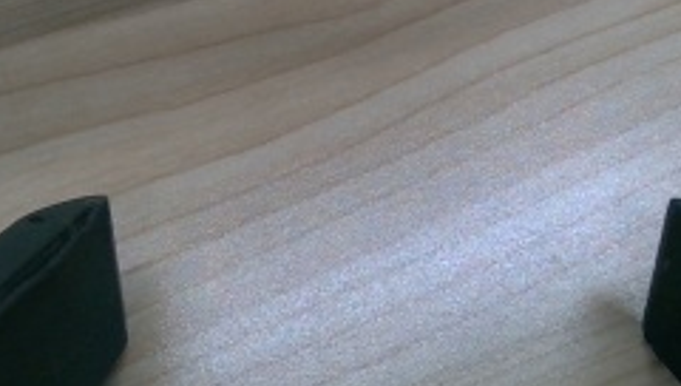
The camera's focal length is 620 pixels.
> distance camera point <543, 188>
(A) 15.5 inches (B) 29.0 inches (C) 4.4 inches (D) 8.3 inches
(C)
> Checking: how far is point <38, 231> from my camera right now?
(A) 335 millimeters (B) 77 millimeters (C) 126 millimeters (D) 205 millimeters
(B)
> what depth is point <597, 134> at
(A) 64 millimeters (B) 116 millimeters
(B)
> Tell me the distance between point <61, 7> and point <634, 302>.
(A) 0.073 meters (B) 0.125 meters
(B)
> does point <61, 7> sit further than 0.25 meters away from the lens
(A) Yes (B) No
(B)
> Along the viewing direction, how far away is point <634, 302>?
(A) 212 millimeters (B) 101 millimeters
(B)
